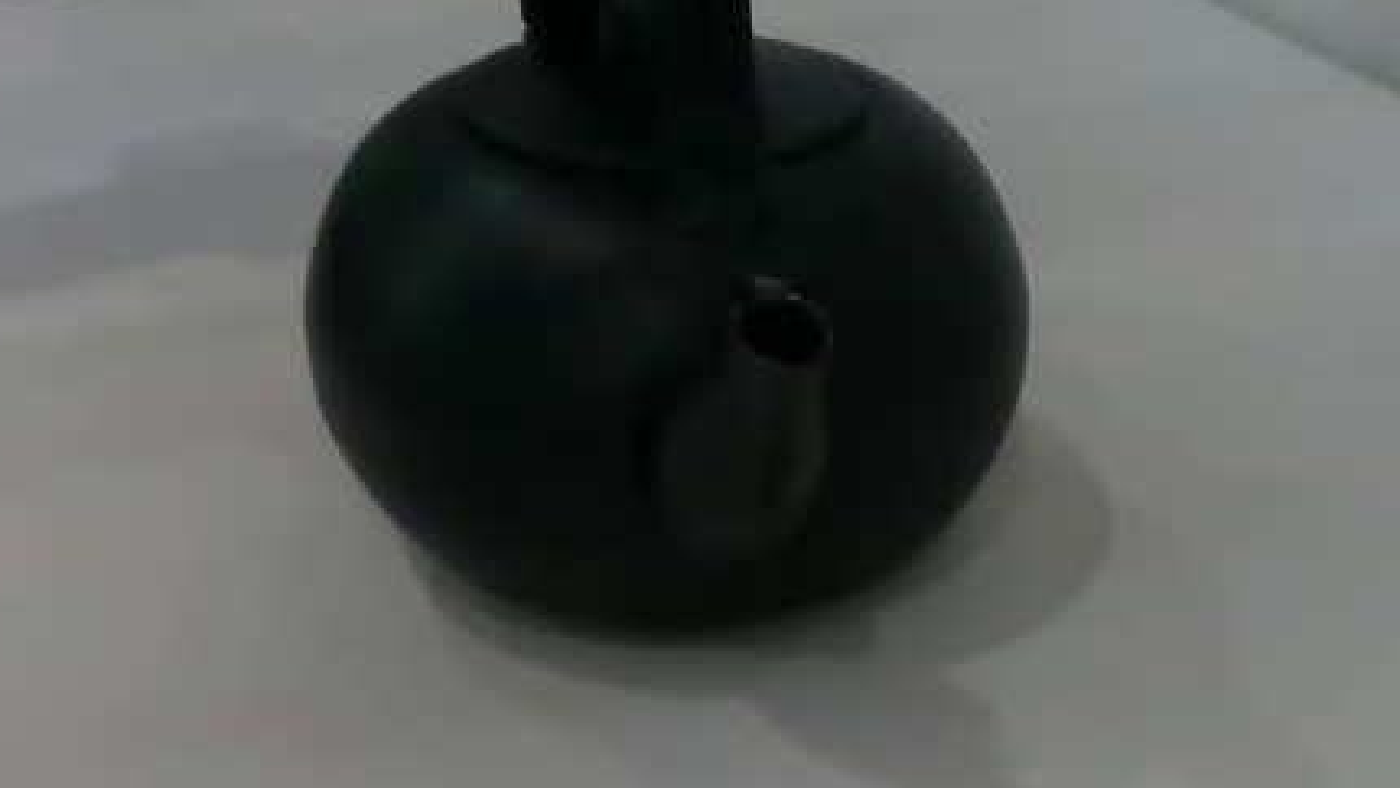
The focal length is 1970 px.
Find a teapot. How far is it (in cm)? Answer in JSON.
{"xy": [672, 304], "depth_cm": 31.0}
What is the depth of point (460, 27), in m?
0.65
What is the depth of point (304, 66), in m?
0.62
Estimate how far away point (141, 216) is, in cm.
51.7
